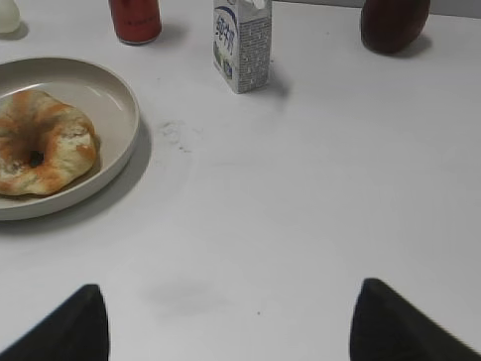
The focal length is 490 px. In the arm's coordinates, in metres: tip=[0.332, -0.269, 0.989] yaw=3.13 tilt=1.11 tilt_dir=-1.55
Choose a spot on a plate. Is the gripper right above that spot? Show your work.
Plate: pixel (121, 99)
Spot straight below the gripper: below the image
Offset right in the image ~ -0.116 m
Offset up in the image ~ 0.344 m
Image right, in the arm's axes = (cos(yaw), sin(yaw)) = (cos(3.13), sin(3.13)) = (-1.000, 0.012)
Image up, in the arm's axes = (-sin(yaw), cos(yaw)) = (-0.012, -1.000)
Move = offset right * image right + offset up * image up = -0.116 * (-1.000, 0.012) + 0.344 * (-0.012, -1.000) = (0.112, -0.345) m
Goal = tip + move = (0.332, -0.269) + (0.112, -0.345) = (0.444, -0.614) m
Length of the move = sqrt(0.112**2 + (-0.345)**2) = 0.363 m
Lined up (within 0.02 m)? 0.363 >= 0.02, so no
